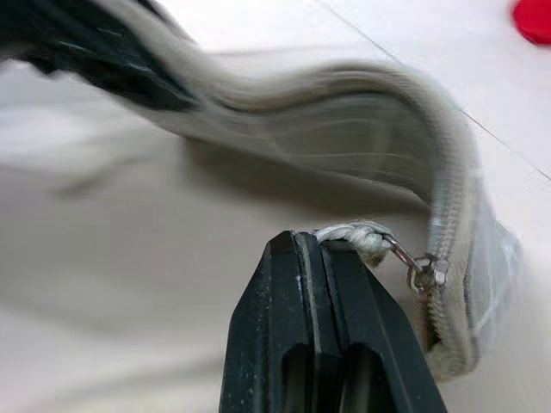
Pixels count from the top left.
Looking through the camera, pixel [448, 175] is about 8.0 centimetres away.
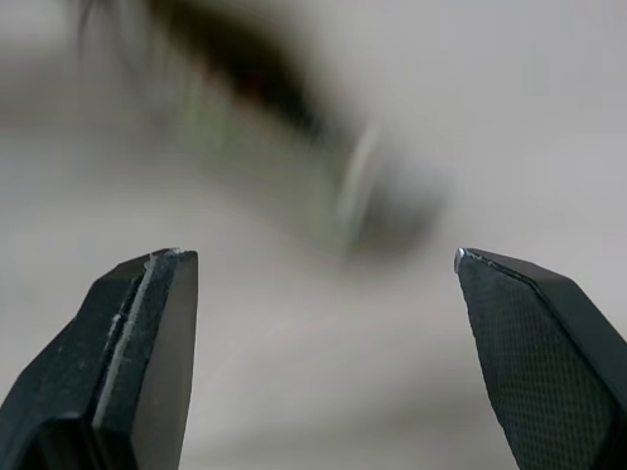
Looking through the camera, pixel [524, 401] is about 8.0 centimetres away.
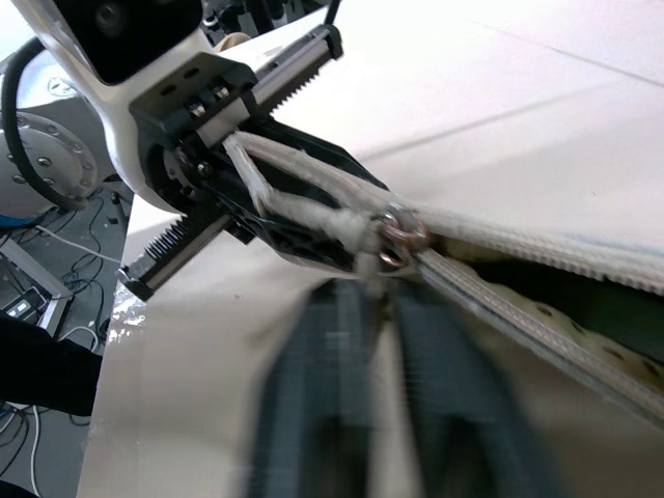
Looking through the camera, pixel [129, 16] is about 11.7 centimetres away.
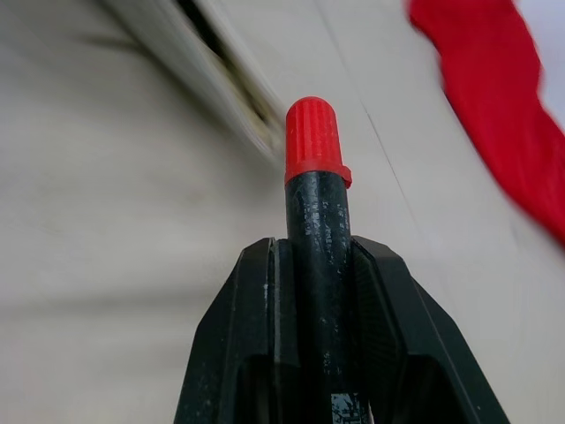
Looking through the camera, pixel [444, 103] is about 42.1 centimetres away.
